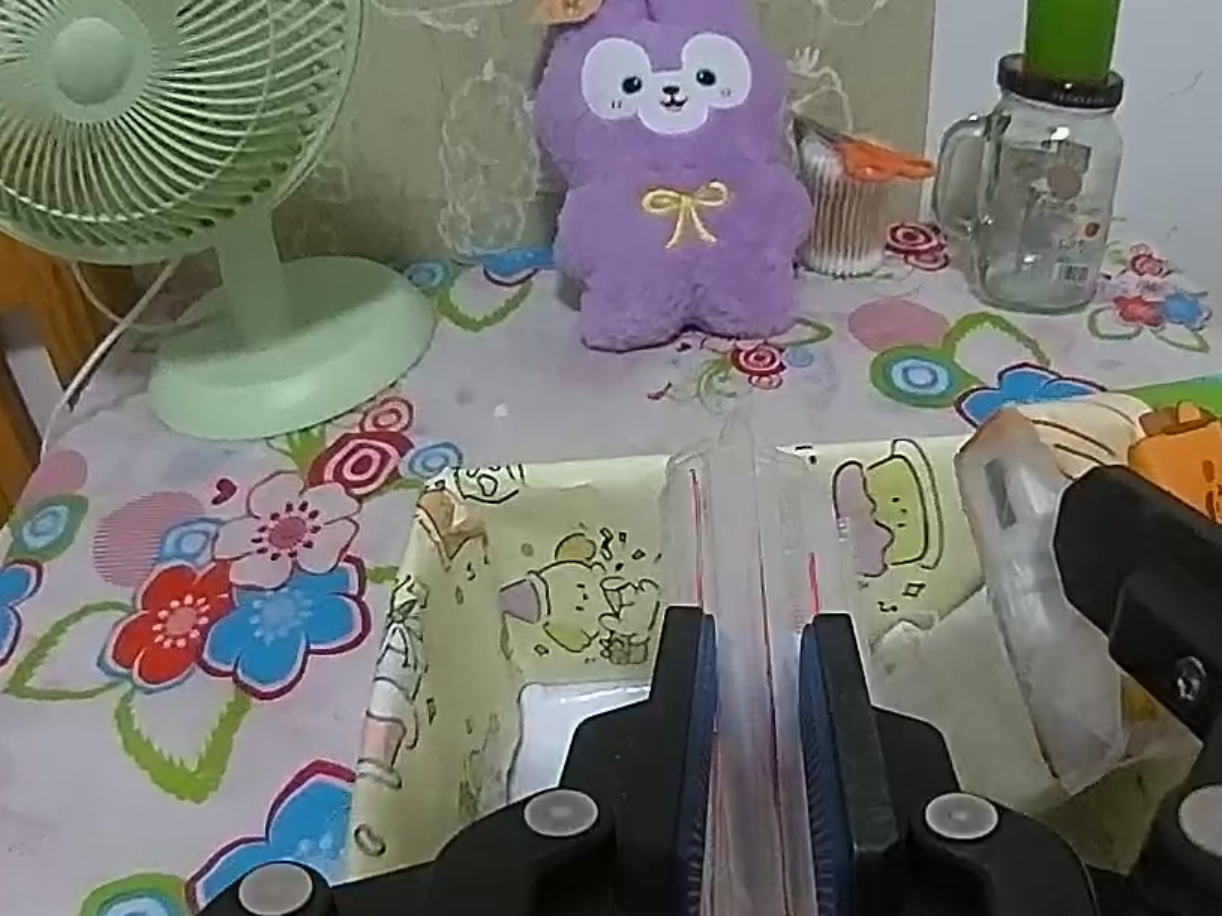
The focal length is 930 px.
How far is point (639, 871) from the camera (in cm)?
6.9
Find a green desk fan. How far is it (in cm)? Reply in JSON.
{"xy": [135, 69], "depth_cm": 27.5}
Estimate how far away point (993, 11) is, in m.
0.562
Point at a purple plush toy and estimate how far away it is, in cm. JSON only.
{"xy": [670, 176], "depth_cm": 45.8}
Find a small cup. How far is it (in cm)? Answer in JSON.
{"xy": [849, 212], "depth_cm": 53.6}
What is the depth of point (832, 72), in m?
0.569
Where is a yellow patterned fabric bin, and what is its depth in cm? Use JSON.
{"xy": [452, 549], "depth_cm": 23.8}
